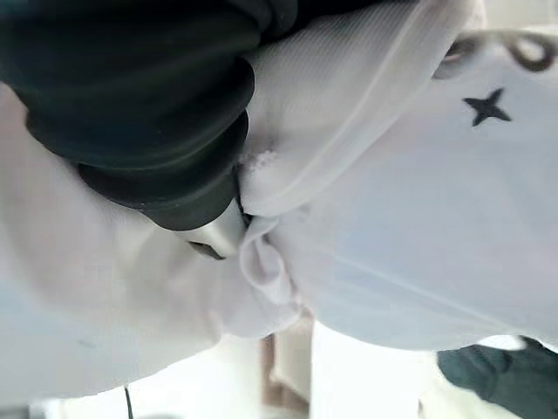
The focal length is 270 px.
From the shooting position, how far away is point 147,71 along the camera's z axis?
0.172 feet

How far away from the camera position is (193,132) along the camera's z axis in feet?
0.21

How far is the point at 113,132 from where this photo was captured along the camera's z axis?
0.06 metres

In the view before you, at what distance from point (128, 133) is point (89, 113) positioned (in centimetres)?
1.8

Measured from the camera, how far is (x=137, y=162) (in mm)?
67

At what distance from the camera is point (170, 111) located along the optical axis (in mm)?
61

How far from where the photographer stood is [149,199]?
0.216 feet

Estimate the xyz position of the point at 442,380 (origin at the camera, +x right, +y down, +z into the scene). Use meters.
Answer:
(0.355, 0.322, 0.555)

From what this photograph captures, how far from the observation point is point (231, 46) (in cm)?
6.0

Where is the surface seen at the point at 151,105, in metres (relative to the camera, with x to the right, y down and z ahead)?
(-0.025, -0.025, 0.060)

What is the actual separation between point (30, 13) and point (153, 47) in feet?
0.15

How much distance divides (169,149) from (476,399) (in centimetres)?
63.5

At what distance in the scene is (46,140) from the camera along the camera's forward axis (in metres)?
0.07

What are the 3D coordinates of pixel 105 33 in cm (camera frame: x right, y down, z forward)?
(-3.3, -3.8, 5.6)

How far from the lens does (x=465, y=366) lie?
0.45m

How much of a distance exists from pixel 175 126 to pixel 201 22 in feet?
0.07
